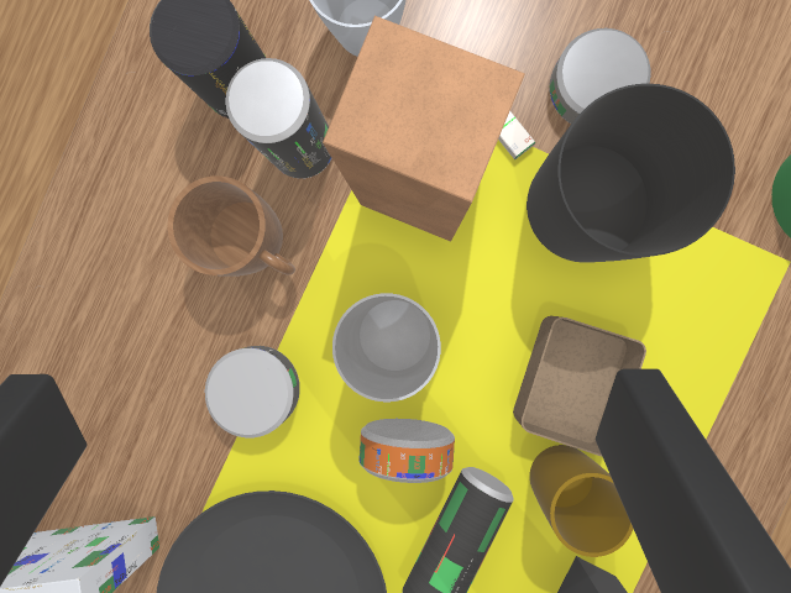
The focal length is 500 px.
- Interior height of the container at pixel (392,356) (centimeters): 13.0
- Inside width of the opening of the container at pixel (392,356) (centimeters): 7.6
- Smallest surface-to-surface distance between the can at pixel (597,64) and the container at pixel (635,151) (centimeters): 1.4
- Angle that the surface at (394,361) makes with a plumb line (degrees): 90
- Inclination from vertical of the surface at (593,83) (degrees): 90
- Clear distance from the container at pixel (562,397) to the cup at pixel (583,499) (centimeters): 0.5
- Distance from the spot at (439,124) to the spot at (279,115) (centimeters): 14.8
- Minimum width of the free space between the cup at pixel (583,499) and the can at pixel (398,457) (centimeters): 7.8
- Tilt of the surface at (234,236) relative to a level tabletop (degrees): 0
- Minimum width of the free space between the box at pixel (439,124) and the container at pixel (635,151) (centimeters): 4.5
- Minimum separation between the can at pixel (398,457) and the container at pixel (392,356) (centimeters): 4.2
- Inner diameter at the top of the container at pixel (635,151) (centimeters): 12.1
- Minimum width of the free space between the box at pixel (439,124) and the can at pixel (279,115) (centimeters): 4.4
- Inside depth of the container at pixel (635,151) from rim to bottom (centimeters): 12.4
